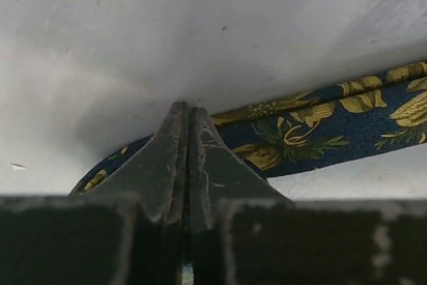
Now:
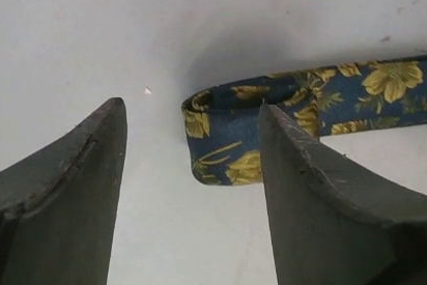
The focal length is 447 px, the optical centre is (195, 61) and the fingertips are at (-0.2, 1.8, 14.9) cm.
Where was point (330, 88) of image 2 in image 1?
[322, 133]
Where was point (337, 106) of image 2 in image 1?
[338, 150]
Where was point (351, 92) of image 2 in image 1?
[367, 131]
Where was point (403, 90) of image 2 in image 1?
out of view
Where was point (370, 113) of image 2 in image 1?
[405, 146]
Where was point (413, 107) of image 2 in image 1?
out of view
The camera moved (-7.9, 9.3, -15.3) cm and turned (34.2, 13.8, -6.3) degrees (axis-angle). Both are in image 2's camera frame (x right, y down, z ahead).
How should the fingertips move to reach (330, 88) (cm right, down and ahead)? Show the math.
Same point in image 1: (322, 133)
Lens distortion: small
With the camera's turn undone = (322, 133) rotated by (-34.2, -13.8, 6.3) degrees = (203, 485)
Disparity in y = 485 - 88 = 397 px
Pixels from centre = 485 - 61 = 424 px
Depth = (focal length × move down - pixels from centre × move ahead) / disparity = (447 × 9.3 - 424 × (-15.3)) / 397 = (4157.1 - (-6487.2)) / 397 = 10644.3 / 397 = 26.8 cm
Right of the camera = (x - centre x) × depth / focal length = (330 - 195) × 26.8 / 447 = 8.1 cm
Down from the camera = (y - centre y) × depth / focal length = (88 - 61) × 26.8 / 447 = 1.6 cm
Offset = (right, down, depth) - fingertips = (8.1, 1.6, 26.8) - (-0.2, 1.8, 14.9) = (8.3, -0.2, 11.9) cm
Is that point where the fingertips would close? no
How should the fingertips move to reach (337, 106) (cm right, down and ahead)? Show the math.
Same point in image 1: (338, 150)
Lens distortion: small
With the camera's turn undone = (338, 150) rotated by (-34.2, -13.8, 6.3) degrees = (223, 516)
Disparity in y = 516 - 106 = 410 px
Pixels from centre = 516 - 61 = 455 px
Depth = (focal length × move down - pixels from centre × move ahead) / disparity = (447 × 9.3 - 455 × (-15.3)) / 410 = (4157.1 - (-6961.5)) / 410 = 11118.6 / 410 = 27.1 cm
Right of the camera = (x - centre x) × depth / focal length = (337 - 195) × 27.1 / 447 = 8.6 cm
Down from the camera = (y - centre y) × depth / focal length = (106 - 61) × 27.1 / 447 = 2.7 cm
Offset = (right, down, depth) - fingertips = (8.6, 2.7, 27.1) - (-0.2, 1.8, 14.9) = (8.8, 0.9, 12.2) cm
Is that point where the fingertips would close? no
